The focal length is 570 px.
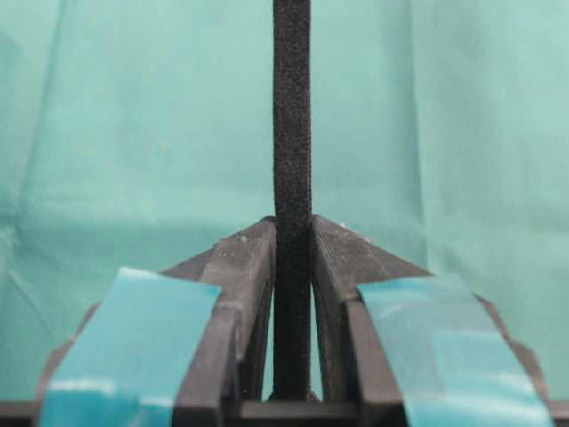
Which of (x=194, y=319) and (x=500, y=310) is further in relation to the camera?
(x=500, y=310)

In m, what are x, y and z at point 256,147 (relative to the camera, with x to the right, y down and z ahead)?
(-0.011, -0.037, 0.342)

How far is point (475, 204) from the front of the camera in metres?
0.327

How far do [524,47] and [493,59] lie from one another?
0.076 feet

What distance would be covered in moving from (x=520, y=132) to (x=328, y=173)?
0.393 ft

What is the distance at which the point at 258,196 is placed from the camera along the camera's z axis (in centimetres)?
33.1

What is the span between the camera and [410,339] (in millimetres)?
73

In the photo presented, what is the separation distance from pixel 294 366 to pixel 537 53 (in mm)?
301

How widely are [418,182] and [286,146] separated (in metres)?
0.206

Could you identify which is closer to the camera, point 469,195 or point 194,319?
point 194,319

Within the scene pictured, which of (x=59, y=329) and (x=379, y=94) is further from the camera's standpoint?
(x=379, y=94)

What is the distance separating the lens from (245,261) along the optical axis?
105 millimetres

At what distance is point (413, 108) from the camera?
349 millimetres

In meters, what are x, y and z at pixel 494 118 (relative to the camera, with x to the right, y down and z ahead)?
(0.134, -0.055, 0.345)

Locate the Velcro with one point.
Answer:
(292, 107)

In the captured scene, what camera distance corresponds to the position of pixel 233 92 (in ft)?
1.161

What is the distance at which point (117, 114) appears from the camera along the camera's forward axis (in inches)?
13.72

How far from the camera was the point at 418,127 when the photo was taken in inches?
13.56
